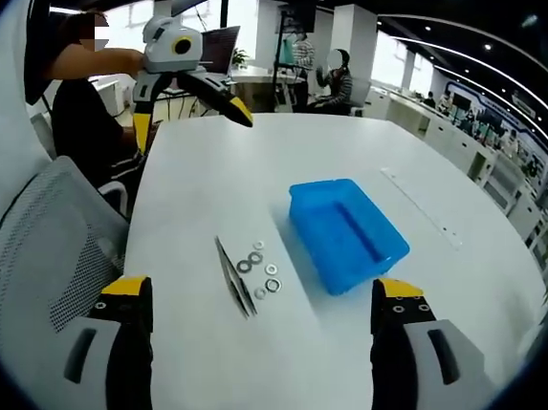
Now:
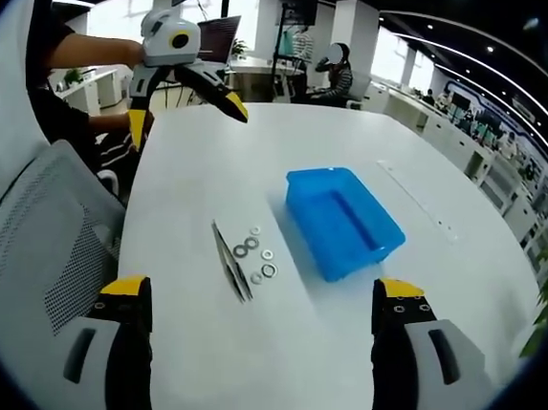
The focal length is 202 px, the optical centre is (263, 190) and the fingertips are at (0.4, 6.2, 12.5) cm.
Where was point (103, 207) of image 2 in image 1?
[107, 223]
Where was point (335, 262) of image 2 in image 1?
[339, 275]
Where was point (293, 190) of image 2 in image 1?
[296, 203]
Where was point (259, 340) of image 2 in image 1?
[263, 354]
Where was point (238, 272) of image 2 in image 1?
[242, 288]
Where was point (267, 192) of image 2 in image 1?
[270, 205]
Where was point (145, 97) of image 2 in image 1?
[149, 102]
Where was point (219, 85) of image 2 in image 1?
[222, 90]
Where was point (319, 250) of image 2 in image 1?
[323, 264]
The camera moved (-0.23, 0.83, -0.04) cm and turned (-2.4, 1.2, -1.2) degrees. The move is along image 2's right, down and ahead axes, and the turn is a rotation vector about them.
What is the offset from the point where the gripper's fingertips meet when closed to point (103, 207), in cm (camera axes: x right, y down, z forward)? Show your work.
In image 1: (107, 223)
Lens distortion: too large to triangulate
Estimated depth: about 23.3 cm
Right of the camera: about -24.0 cm
Down from the camera: about 2.6 cm
Offset = (right, down, depth) - fingertips = (-24.0, 2.6, 23.3) - (0.4, 6.2, 12.5) = (-24.4, -3.6, 10.8) cm
Between the fingers? no
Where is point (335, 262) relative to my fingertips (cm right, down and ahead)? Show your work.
In image 1: (339, 275)
Lens distortion: too large to triangulate
Estimated depth: about 20.4 cm
Right of the camera: about 7.9 cm
Down from the camera: about 8.0 cm
Offset = (right, down, depth) - fingertips = (7.9, 8.0, 20.4) - (0.4, 6.2, 12.5) = (7.5, 1.8, 7.9) cm
Between the fingers? no
